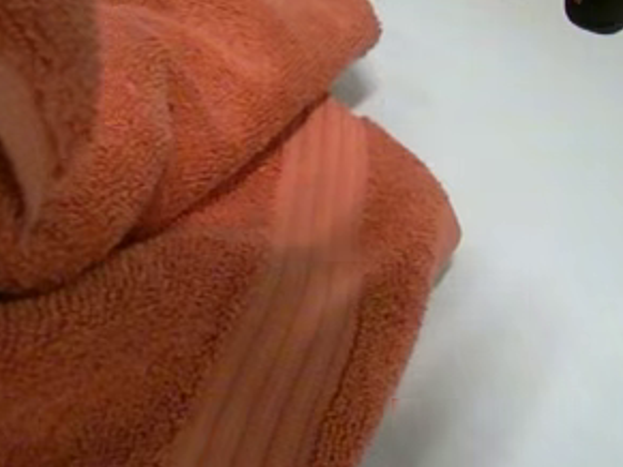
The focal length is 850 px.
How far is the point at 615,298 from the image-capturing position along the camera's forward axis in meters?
0.340

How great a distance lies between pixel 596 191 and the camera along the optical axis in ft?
1.337

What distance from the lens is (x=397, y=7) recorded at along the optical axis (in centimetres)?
50.1

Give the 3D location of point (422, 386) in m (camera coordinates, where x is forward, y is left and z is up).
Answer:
(0.261, -0.033, -0.046)

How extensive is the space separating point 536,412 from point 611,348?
0.192 ft

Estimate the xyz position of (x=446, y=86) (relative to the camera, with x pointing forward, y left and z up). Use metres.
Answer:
(0.438, -0.068, 0.075)

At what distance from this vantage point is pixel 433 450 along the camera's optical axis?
0.795 ft

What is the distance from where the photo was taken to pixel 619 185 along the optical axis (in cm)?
42.2

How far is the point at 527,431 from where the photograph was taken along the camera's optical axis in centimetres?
26.3

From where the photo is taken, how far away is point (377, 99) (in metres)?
0.398

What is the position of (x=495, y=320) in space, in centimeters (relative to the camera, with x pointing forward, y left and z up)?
(30.0, -6.3, -3.0)

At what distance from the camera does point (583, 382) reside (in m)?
0.291

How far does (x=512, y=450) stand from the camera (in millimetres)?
254
